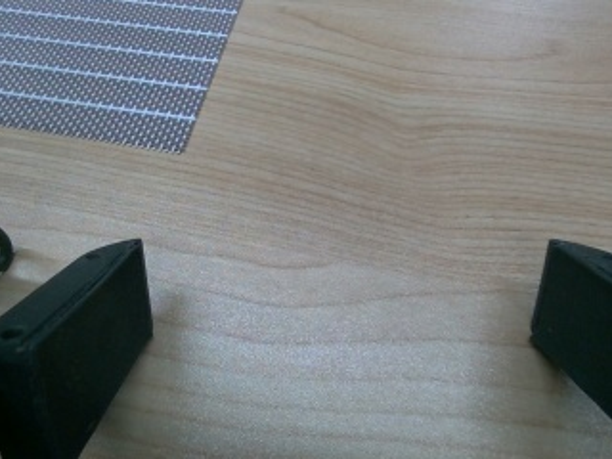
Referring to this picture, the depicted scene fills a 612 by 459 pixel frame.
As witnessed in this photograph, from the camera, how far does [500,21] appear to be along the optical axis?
14.8 centimetres

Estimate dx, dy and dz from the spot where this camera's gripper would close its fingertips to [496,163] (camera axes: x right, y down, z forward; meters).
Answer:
(0.047, -0.028, 0.008)

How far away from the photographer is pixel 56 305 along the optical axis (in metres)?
0.062

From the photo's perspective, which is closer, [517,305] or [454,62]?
[517,305]

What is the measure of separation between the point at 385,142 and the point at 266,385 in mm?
75

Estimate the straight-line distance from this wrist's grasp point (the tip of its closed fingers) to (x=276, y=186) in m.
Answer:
0.027

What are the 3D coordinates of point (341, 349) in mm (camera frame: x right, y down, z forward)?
(8, 28, 96)

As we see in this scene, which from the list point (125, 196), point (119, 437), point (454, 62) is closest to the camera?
point (119, 437)

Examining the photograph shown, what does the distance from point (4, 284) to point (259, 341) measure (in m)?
0.066

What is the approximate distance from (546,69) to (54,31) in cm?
16.9

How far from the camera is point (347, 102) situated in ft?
0.427

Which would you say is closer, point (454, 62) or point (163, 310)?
point (163, 310)

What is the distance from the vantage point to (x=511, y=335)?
0.320 ft

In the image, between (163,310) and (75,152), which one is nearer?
(163,310)

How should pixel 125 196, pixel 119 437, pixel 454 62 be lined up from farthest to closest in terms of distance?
pixel 454 62
pixel 125 196
pixel 119 437

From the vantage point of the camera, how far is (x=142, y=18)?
14.8cm

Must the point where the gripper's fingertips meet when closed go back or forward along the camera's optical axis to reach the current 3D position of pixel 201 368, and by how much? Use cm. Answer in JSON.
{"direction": "back", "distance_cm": 1.8}

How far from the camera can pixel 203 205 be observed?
4.46 inches

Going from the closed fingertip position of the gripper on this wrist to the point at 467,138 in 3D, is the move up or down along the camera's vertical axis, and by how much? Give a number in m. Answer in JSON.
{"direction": "up", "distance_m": 0.036}

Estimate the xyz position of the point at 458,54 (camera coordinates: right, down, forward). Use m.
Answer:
(0.052, -0.059, 0.141)

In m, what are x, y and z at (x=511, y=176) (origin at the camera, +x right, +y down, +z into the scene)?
(0.059, -0.015, 0.118)

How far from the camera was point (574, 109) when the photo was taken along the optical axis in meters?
0.130

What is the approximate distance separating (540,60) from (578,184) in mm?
50

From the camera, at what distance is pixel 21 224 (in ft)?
0.362

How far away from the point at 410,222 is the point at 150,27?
114 mm

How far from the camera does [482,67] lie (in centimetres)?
13.8

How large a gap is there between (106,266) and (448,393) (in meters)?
0.076
